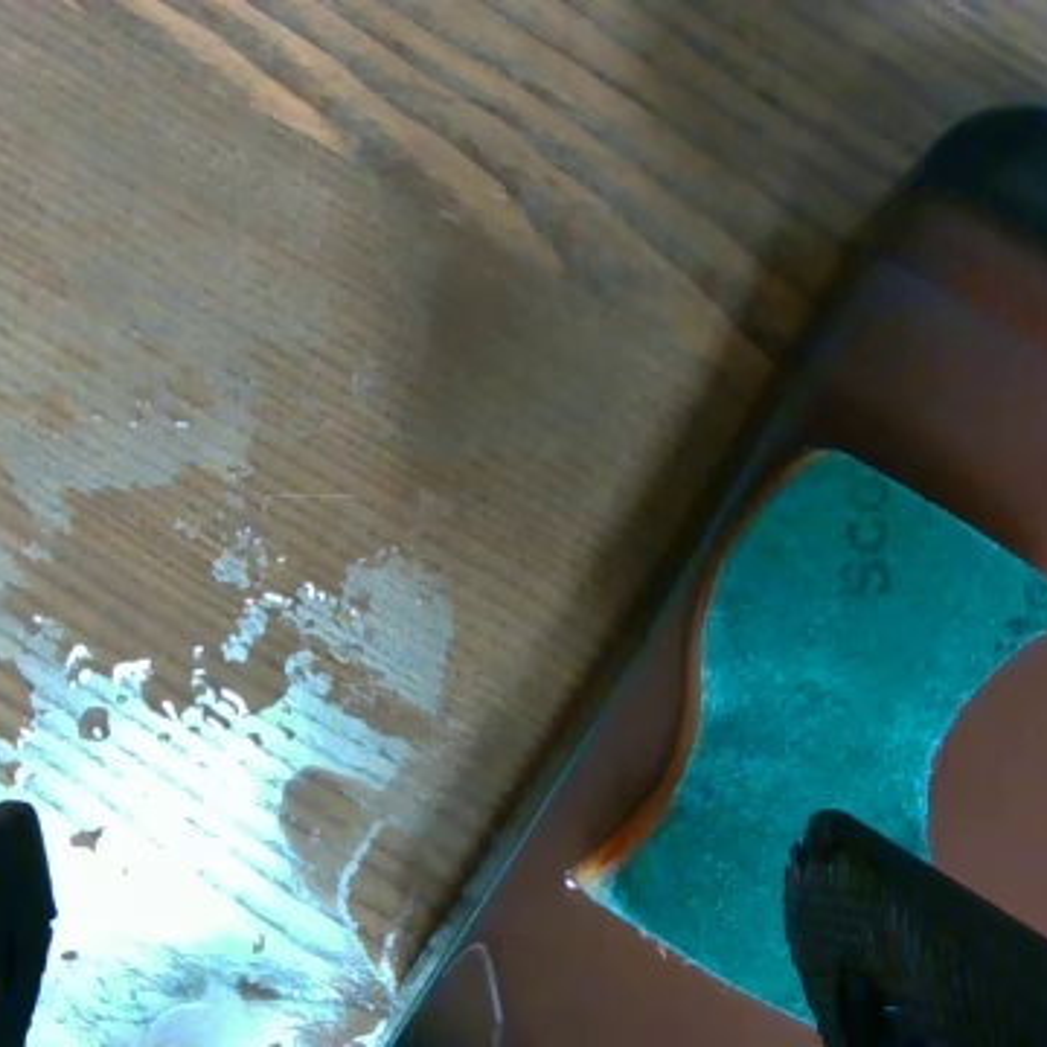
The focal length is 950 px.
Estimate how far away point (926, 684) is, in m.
0.207
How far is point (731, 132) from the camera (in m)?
0.235
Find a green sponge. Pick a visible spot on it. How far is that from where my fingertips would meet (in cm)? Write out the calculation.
Where the fingertips would meet: at (411, 859), depth ≈ 9.5 cm
Green sponge: at (873, 609), depth ≈ 20.6 cm
Forward = object depth - fingertip depth = 20.6 - 9.5 = 11.1 cm
Right of the fingertips ≈ 10.0 cm
Down from the fingertips ≈ -1.5 cm
Straight-line distance = √(forward² + right² + down²) = √(11.1² + 10.0² + (-1.5)²) = 15.0 cm
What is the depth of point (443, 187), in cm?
23.5
